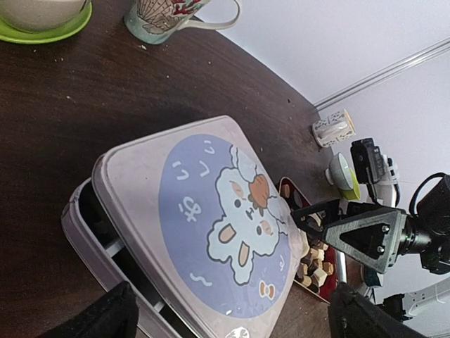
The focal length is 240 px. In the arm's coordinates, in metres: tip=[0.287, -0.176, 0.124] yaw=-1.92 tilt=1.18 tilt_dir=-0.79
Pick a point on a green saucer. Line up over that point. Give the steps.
Green saucer: pixel (74, 24)
Spot straight below the gripper: (169, 298)
Offset right in the picture ≈ -0.148 m
Offset up in the picture ≈ 0.220 m
Picture right, in the arm's axes = (cos(yaw), sin(yaw)) = (cos(-1.92), sin(-1.92)) = (-0.342, -0.940)
Picture up, in the arm's axes = (-sin(yaw), cos(yaw)) = (0.940, -0.342)
Move = offset right × picture right + offset up × picture up = -0.148 × (-0.342, -0.940) + 0.220 × (0.940, -0.342) = (0.257, 0.064) m
New position = tip + move = (0.287, -0.176) + (0.257, 0.064) = (0.544, -0.112) m
Length of the move = √(0.257² + 0.064²) = 0.265 m
Lined up before moving (within 0.02 m)? 0.265 ≥ 0.02, so no
